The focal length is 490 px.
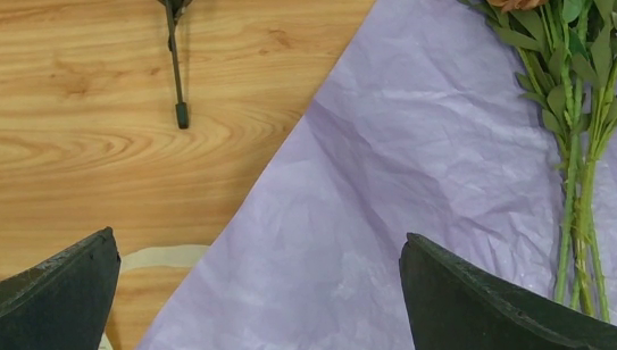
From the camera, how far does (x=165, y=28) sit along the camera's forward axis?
432 mm

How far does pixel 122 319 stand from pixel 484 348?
0.328 metres

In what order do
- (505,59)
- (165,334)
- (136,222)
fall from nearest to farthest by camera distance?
(165,334)
(136,222)
(505,59)

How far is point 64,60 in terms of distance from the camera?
1.374ft

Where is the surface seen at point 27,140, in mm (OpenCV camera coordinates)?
(-239, -30, 397)

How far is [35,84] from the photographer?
41.1cm

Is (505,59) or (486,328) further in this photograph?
(505,59)

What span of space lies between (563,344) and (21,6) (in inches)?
19.80

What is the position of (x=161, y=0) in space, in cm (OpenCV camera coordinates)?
(-12.3, -14.6, 40.4)

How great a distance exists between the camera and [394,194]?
0.380 meters

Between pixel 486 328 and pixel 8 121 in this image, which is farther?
pixel 8 121

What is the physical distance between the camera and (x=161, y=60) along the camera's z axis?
0.423 metres

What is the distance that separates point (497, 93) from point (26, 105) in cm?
40.2

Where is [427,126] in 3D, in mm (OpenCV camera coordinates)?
(97, -40, 416)

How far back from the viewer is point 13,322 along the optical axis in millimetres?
80

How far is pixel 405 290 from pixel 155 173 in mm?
295

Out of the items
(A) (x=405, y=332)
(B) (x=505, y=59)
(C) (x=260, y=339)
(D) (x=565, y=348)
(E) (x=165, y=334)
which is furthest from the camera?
(B) (x=505, y=59)

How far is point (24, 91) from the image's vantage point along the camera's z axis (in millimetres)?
409

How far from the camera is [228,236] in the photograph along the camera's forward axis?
1.085 feet

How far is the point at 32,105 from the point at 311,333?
12.01 inches

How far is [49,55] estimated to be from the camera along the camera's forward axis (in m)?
0.420

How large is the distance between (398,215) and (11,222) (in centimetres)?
30.7

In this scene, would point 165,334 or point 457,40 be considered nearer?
point 165,334
